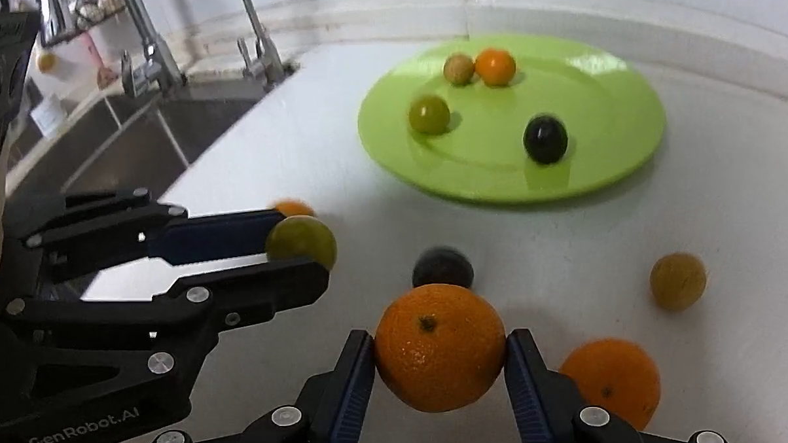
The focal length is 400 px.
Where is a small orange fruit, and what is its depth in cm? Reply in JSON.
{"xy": [438, 337], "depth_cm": 10.4}
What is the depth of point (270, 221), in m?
0.15
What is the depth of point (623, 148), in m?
0.22
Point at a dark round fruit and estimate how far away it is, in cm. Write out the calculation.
Position in the image: (544, 134)
Edge pixels: (545, 114), (545, 164)
Span in the image = 164 - 114 = 50 px
Real span ~ 3.0 cm
Distance = focal length * real span / span in the image = 400 * 3.0 / 50 = 24.0 cm
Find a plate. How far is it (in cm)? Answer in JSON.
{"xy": [613, 116], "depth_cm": 25.4}
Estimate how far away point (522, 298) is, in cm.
18.6
